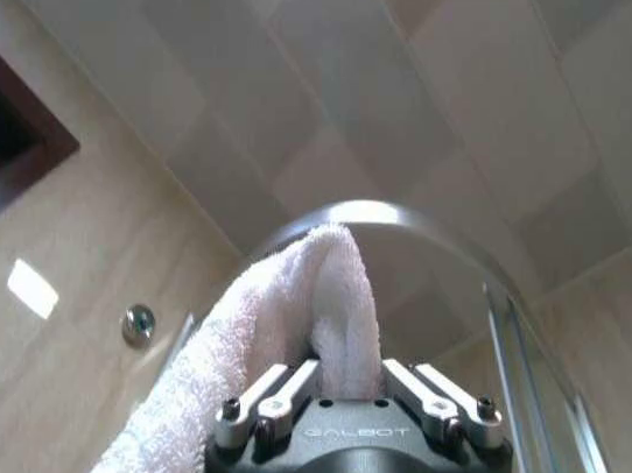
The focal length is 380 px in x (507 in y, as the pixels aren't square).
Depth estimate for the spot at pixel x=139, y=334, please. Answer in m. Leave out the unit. 1.107
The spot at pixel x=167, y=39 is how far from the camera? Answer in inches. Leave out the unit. 46.9
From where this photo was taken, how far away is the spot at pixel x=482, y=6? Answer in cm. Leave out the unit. 98.5
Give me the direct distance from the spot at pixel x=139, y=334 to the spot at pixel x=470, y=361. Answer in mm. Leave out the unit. 1168
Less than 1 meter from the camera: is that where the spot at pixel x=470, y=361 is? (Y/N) N
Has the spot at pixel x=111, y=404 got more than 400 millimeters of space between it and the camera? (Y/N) Y
